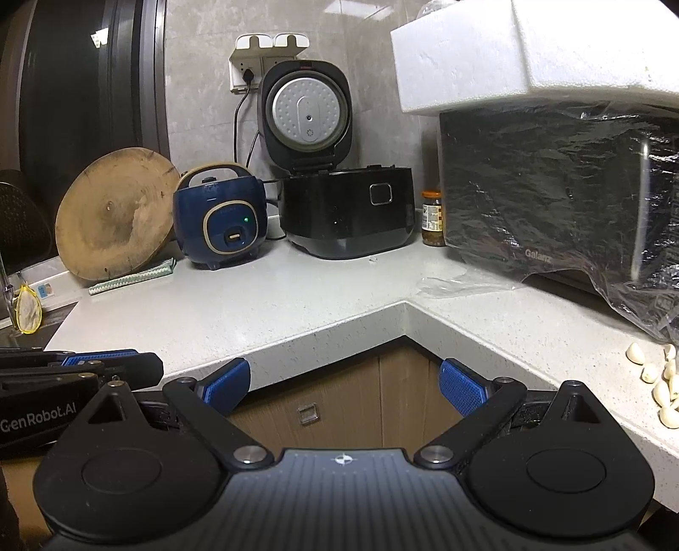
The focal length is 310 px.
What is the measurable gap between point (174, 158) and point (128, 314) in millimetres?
463

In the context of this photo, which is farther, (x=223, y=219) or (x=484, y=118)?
(x=223, y=219)

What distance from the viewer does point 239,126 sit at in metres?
0.754

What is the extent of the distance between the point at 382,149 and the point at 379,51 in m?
0.294

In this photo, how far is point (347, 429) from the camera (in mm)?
456

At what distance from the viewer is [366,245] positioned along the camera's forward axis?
60.7 cm

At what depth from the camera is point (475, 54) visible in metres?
0.318

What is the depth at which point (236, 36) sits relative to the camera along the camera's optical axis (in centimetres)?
65.3

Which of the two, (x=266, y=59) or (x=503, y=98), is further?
(x=266, y=59)

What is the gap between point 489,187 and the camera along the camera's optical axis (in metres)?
0.419

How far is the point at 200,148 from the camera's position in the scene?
0.730 meters

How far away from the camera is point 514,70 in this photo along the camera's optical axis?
0.922ft

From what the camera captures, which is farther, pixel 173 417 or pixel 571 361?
pixel 571 361

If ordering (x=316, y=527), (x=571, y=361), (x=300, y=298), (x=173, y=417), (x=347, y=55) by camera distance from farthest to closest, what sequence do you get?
(x=347, y=55) > (x=300, y=298) > (x=571, y=361) > (x=173, y=417) > (x=316, y=527)

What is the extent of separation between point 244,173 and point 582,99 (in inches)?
26.26

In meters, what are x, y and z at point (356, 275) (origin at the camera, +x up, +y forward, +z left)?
(0.018, 0.529, -0.020)

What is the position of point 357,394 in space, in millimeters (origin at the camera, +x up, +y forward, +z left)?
(-157, 443, -20)

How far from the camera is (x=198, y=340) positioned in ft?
1.206

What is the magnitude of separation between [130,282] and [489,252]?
0.746 m

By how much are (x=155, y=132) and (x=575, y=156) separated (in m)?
0.969

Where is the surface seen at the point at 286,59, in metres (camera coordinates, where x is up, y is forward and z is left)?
(0.647, 0.726, 0.164)

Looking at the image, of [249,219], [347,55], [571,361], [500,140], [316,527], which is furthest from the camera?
[347,55]

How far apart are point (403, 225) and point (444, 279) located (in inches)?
7.72
